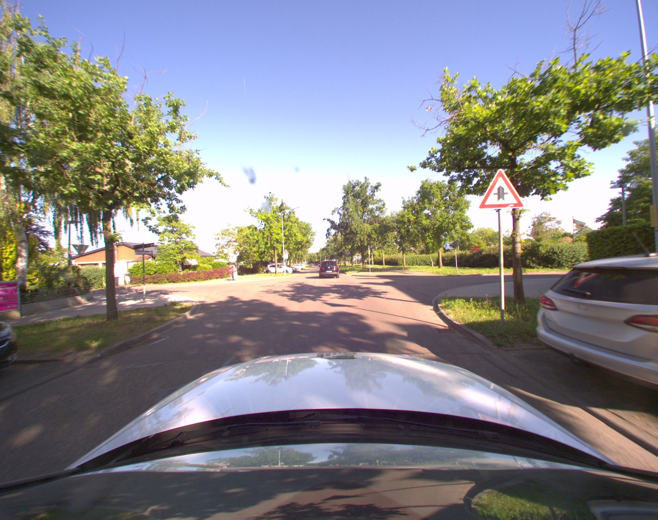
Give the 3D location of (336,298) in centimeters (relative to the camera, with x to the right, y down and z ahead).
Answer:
(13, 154, 950)

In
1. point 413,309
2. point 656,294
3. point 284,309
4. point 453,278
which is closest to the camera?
point 656,294

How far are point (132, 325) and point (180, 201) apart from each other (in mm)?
5138

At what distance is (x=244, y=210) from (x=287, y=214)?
5493 mm

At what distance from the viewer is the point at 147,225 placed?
8690 mm

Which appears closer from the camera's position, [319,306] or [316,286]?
[319,306]

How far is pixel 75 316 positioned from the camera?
27.0ft

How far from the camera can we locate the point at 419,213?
2581 cm

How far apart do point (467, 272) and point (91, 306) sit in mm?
23986

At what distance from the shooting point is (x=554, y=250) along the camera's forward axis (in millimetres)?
21031

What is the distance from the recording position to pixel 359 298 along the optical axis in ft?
31.1

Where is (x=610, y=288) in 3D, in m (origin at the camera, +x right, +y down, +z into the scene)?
(2.89, 0.30, 2.57)

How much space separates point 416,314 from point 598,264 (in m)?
4.16

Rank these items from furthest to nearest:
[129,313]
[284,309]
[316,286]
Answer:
[316,286], [129,313], [284,309]

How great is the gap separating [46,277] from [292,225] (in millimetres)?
22763

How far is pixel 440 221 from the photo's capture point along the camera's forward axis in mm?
24273

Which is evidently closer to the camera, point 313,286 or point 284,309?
point 284,309

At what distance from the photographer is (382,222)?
34789 mm

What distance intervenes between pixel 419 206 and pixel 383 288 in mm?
17427

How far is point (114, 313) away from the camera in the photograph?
28.0 ft

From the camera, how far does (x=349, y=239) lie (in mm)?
32874

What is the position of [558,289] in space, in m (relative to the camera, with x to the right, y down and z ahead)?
(2.83, 0.39, 3.10)

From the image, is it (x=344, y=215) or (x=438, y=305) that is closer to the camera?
(x=438, y=305)
